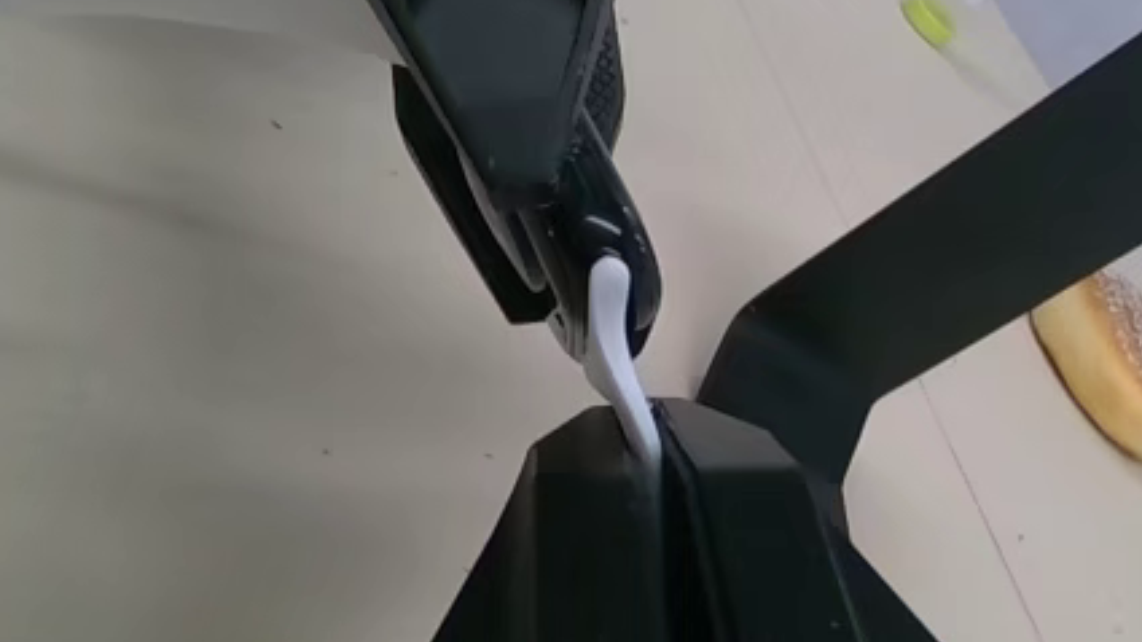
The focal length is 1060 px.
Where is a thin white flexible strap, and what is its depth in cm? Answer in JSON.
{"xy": [613, 374], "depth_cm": 8.2}
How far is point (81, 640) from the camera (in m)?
0.145
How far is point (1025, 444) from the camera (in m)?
0.374
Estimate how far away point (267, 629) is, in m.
0.161
